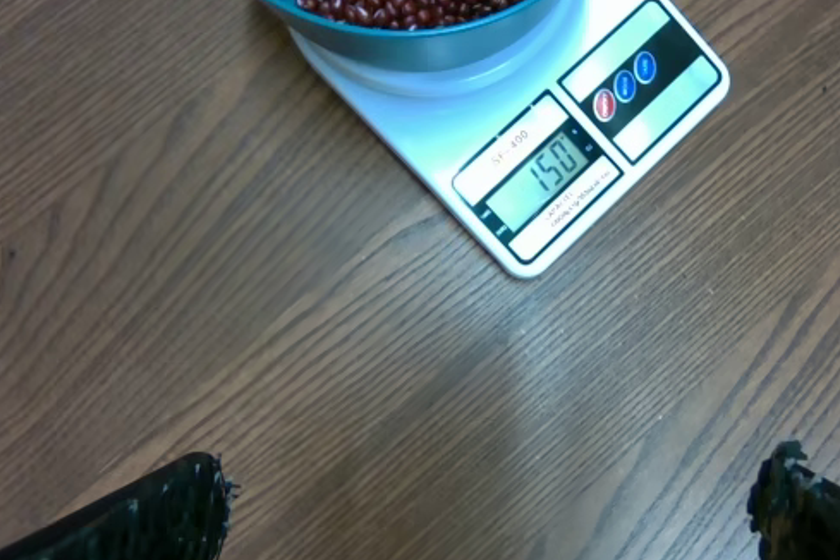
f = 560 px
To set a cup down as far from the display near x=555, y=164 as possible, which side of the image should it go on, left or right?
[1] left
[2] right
[1]
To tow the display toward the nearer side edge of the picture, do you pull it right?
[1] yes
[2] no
[1]
